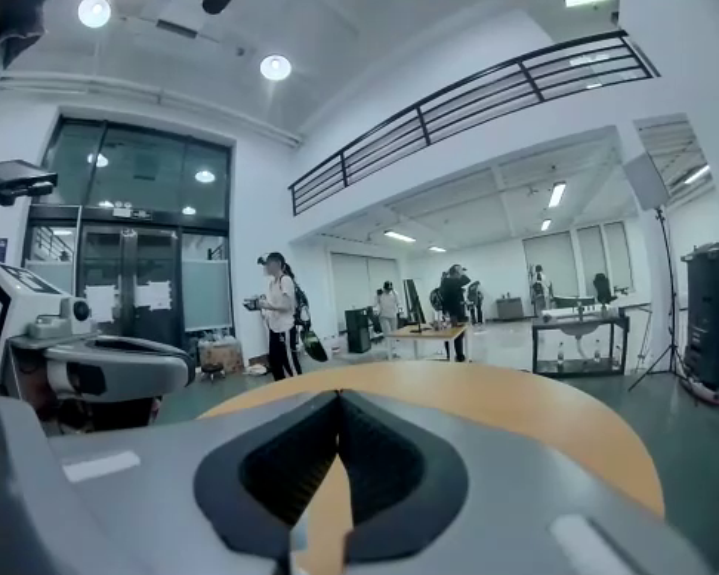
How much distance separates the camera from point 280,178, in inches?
151.9 in.
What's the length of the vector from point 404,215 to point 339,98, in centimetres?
230.4 cm.
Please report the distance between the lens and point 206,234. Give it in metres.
3.123 m.
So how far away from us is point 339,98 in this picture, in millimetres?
3063 mm.
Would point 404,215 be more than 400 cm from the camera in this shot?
No.
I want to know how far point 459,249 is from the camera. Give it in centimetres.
514.0 cm.
